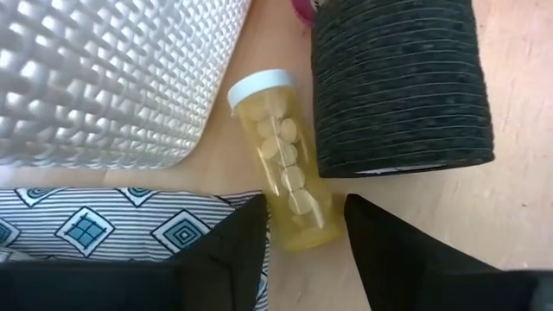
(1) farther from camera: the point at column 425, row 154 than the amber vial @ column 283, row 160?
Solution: No
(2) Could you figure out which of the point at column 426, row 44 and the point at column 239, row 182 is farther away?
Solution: The point at column 239, row 182, by depth.
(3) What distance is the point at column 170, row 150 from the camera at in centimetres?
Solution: About 11.3 cm from the camera.
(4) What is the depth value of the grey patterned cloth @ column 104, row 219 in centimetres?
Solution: Depth: 11.9 cm.
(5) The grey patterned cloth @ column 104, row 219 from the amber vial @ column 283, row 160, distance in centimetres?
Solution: It's about 8.2 cm.
